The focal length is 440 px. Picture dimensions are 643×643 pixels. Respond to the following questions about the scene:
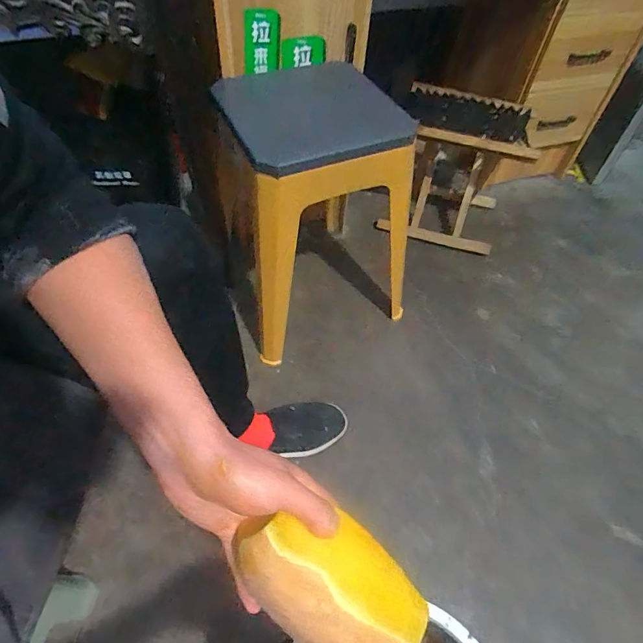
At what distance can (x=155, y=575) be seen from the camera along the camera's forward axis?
734 millimetres

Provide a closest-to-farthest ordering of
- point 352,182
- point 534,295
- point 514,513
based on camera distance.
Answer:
point 352,182, point 514,513, point 534,295

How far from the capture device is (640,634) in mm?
716

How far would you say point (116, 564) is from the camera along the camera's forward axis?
0.74 m

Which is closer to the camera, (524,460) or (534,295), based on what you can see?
(524,460)

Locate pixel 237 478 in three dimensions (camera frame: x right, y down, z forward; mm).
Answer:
(-60, 112, 314)

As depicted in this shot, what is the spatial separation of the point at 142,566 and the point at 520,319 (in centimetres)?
97.4

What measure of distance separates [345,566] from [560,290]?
106.4 centimetres

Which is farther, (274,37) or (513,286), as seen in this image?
(513,286)

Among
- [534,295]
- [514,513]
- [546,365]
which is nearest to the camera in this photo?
[514,513]

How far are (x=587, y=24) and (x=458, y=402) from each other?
97.1 cm

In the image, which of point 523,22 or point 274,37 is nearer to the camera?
point 274,37

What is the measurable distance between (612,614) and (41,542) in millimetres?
864

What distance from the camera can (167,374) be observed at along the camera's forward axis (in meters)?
0.34

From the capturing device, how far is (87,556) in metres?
0.74

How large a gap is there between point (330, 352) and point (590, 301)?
0.70 metres

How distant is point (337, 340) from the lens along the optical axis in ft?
3.37

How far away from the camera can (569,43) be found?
1089mm

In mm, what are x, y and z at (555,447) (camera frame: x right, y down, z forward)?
(478, 257, 892)

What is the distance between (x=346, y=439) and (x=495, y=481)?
0.30 meters

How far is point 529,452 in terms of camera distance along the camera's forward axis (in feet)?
2.89

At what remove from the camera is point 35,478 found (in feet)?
1.30

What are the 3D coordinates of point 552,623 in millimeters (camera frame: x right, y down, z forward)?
(378, 494, 715)
